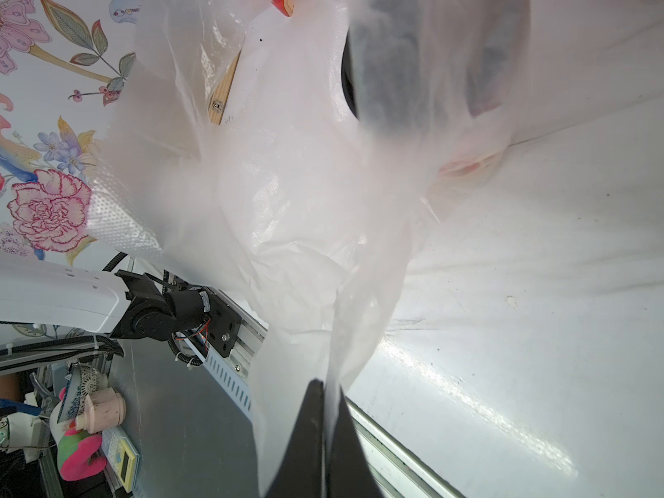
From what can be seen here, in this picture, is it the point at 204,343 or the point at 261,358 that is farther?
the point at 204,343

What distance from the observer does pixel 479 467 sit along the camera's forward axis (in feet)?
0.88

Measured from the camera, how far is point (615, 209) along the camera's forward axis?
0.735ft

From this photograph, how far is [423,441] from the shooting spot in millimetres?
294

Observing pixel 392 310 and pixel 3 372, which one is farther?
pixel 3 372

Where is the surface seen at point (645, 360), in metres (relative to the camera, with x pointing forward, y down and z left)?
(0.215, 0.075, -0.228)

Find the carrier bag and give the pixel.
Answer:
(277, 194)

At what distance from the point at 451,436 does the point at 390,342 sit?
0.10 m

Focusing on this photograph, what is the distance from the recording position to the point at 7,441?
823 mm

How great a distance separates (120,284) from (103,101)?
0.40m

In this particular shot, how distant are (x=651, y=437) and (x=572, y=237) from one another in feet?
0.46

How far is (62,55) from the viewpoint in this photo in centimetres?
46.2

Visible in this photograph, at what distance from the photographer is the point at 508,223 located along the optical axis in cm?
26.0

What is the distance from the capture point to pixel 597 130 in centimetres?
22.9

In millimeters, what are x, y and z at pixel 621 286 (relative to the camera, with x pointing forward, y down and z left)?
(222, 27, -220)

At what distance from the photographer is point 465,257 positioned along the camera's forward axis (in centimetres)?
27.8

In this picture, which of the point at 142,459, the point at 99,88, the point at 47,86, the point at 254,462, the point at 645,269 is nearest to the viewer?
the point at 645,269

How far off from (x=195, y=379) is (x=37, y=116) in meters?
0.52
